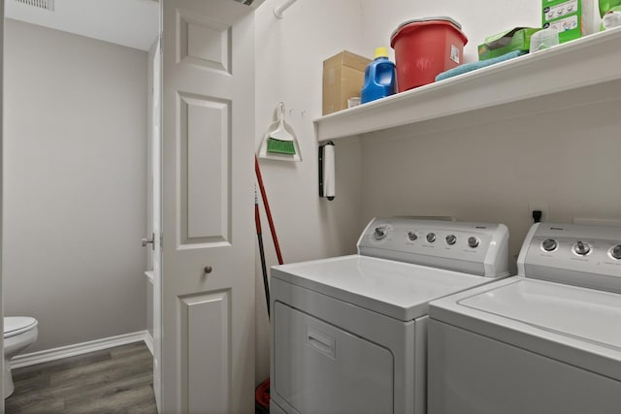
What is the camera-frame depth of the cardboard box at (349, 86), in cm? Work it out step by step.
Edges: (346, 50), (326, 114)
Actual size across the view ~ 40.0 cm
Apparent size = sqrt((346 - 326)**2 + (114 - 50)**2) = 67 px
Focal length ~ 340 px
Distance from the camera = focal length * actual size / apparent size = 340 * 40.0 / 67 = 203.0 cm
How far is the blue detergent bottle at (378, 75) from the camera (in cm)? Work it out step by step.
Edges: (378, 47), (378, 99)
Actual size across the view ~ 27.4 cm
Apparent size = 99 - 47 = 52 px
Distance from the camera = focal length * actual size / apparent size = 340 * 27.4 / 52 = 179.2 cm
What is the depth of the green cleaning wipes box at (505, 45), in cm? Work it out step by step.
Edges: (478, 59), (540, 28)
Actual size across the view ~ 28.2 cm
Apparent size = sqrt((540 - 478)**2 + (59 - 28)**2) = 69 px
Distance from the camera = focal length * actual size / apparent size = 340 * 28.2 / 69 = 139.0 cm
